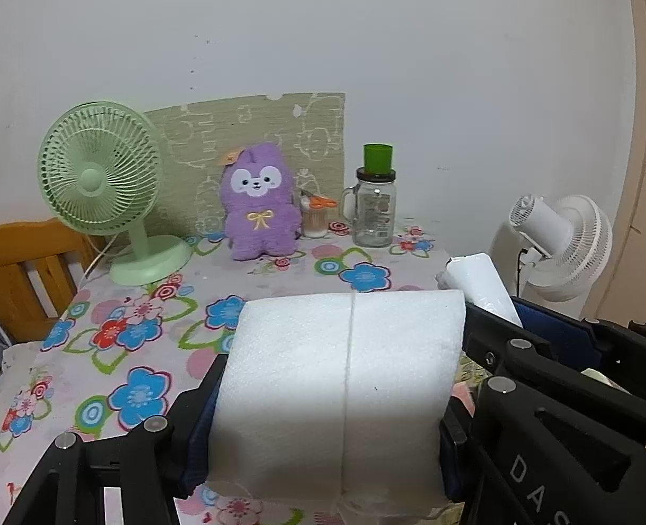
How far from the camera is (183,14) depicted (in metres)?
0.455

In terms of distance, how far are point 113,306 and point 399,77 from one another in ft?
2.308

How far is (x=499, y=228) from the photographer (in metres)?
0.825

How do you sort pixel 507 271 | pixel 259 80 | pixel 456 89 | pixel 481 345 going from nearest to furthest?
pixel 481 345 → pixel 259 80 → pixel 456 89 → pixel 507 271

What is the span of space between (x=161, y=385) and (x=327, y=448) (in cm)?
33.5

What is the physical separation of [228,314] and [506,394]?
428mm

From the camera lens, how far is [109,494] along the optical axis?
19.9 cm

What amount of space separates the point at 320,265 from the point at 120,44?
612mm

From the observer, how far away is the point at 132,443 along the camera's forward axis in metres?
0.059

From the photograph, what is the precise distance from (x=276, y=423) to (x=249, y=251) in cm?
51.6

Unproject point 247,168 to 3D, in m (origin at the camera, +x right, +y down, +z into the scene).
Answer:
(-0.139, -0.176, 0.581)

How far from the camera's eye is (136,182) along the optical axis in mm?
410

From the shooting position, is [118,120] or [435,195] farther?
[435,195]

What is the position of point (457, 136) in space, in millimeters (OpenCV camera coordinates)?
(316, -297, 680)

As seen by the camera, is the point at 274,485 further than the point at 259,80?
No

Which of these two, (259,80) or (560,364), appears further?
(259,80)

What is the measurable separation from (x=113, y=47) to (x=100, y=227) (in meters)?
0.391

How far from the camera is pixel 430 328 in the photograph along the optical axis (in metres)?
0.086

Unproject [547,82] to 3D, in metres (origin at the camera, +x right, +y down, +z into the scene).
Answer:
(0.607, -0.495, 0.624)

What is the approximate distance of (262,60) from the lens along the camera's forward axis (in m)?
0.541

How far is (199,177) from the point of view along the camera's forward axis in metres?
0.632

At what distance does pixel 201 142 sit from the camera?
1.968 ft

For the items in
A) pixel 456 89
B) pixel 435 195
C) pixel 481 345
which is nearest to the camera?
pixel 481 345
